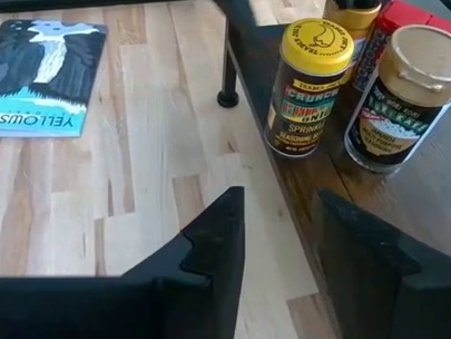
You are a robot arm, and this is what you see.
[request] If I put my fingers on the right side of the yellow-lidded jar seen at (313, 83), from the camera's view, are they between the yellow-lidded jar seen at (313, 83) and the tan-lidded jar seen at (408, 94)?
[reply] Yes
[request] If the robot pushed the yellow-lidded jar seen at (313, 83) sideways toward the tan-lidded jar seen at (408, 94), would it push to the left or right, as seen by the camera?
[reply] Right
